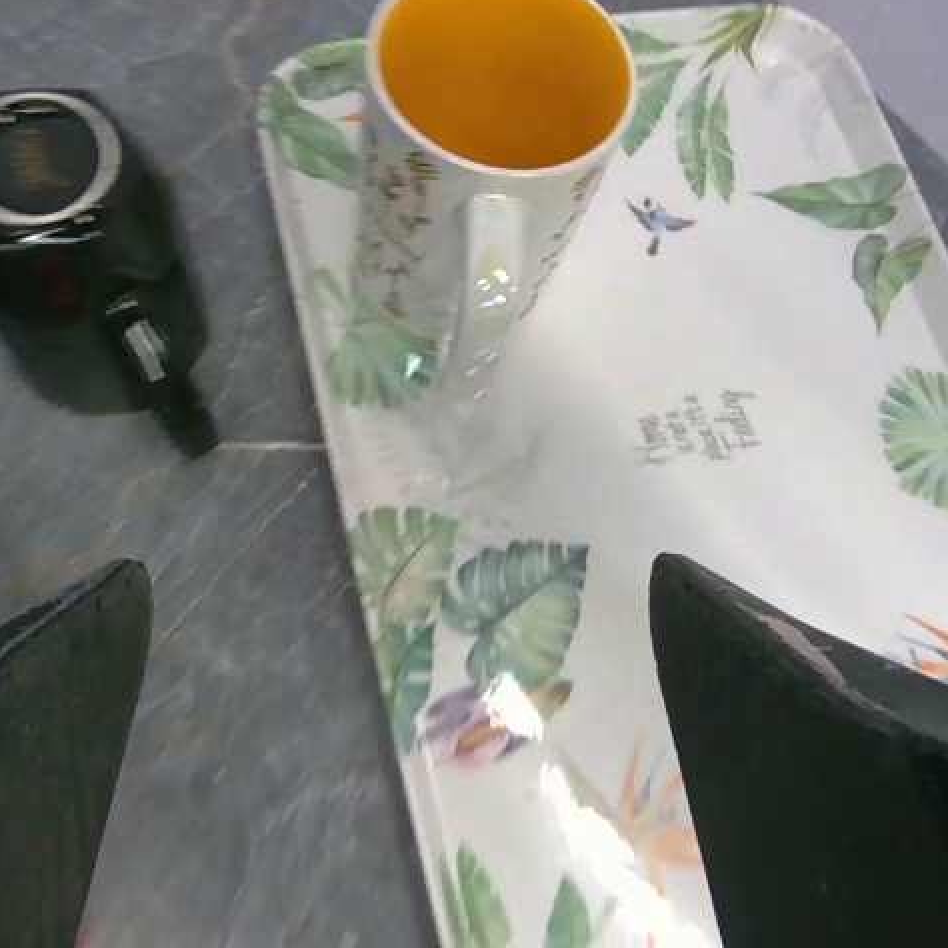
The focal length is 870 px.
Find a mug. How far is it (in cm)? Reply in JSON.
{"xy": [497, 63], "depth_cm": 30.1}
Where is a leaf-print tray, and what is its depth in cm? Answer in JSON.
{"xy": [757, 417], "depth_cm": 38.1}
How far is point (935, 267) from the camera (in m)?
0.410
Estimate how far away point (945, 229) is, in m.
0.438
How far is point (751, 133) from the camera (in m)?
0.431
